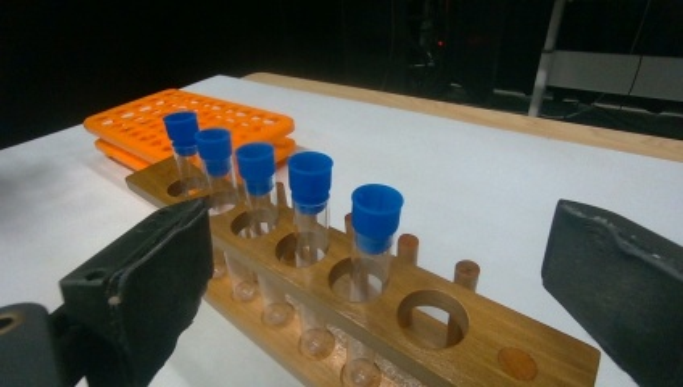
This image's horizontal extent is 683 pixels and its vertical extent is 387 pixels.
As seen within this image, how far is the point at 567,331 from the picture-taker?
19.8cm

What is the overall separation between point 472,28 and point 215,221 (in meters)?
1.914

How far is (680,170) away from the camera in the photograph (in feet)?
1.020

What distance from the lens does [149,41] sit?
115.0 centimetres

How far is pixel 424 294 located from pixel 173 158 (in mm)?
183

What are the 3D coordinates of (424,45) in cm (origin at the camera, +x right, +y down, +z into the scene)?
(47.0, -82.8, 196.5)

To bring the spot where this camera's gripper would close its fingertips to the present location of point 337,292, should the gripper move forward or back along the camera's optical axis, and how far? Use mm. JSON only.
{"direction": "forward", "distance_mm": 21}

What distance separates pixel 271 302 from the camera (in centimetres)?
20.0

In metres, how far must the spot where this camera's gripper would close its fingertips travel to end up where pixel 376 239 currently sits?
0.009

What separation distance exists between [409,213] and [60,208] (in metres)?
0.343

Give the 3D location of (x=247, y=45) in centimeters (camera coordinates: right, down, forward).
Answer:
(-41.6, -65.4, 155.1)

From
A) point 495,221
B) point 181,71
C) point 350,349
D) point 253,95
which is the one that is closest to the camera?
point 350,349

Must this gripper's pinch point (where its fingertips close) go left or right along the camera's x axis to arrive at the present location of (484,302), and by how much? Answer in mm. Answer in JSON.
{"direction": "right", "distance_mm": 39}

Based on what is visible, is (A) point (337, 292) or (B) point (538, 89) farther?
(B) point (538, 89)

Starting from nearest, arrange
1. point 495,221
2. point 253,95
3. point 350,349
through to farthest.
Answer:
1. point 350,349
2. point 495,221
3. point 253,95

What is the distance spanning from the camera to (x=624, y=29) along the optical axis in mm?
1499

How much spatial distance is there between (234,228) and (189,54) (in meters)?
1.348

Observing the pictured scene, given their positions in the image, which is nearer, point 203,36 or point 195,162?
point 195,162

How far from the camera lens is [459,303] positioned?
0.119 meters

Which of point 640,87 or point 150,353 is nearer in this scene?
point 150,353

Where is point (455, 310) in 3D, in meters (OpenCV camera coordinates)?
(0.040, 0.041, 0.122)

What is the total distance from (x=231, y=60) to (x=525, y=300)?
1535 mm

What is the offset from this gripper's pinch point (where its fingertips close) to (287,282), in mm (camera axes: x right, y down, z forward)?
(-29, 28, 23)

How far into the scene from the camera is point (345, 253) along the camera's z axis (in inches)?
5.59

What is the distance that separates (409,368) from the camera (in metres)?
0.108

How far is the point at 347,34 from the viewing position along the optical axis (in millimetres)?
1605

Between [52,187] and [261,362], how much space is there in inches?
13.56
